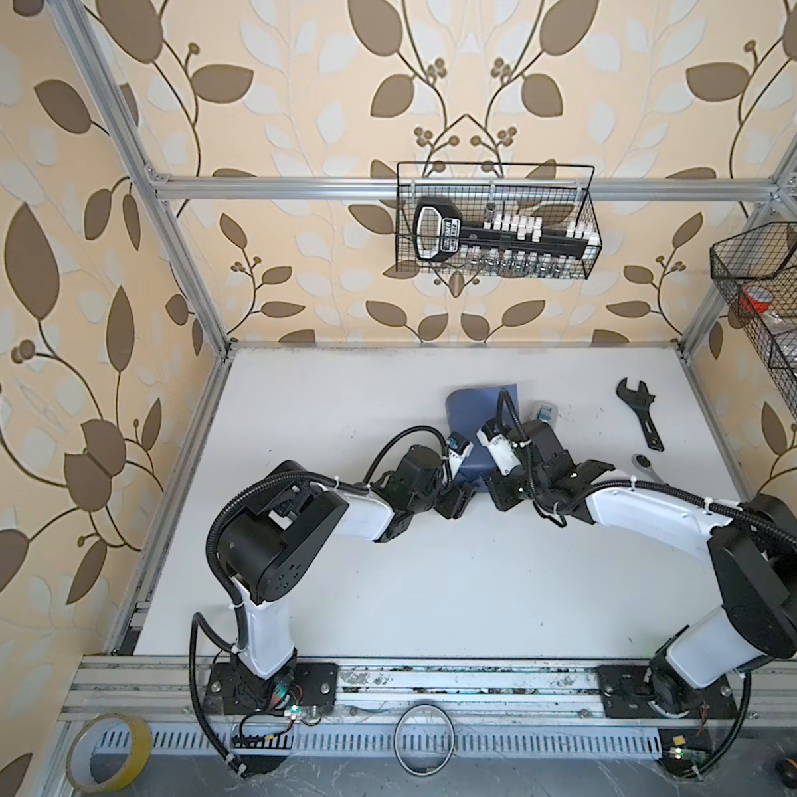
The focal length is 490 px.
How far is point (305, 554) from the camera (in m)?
0.507
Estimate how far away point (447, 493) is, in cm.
83.4
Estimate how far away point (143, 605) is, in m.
0.862
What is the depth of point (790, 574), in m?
0.473
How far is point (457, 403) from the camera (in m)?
1.060
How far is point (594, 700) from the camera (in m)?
0.752
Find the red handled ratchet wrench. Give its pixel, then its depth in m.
(639, 459), 1.003 m
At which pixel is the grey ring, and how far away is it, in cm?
(394, 734), 72.0 cm
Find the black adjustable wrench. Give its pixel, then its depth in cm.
(640, 399), 110.7 cm
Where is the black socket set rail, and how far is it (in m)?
(441, 231), 0.851 m
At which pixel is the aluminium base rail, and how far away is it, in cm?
(111, 708), 73.3 cm
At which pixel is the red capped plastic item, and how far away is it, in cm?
(755, 295), 89.5 cm
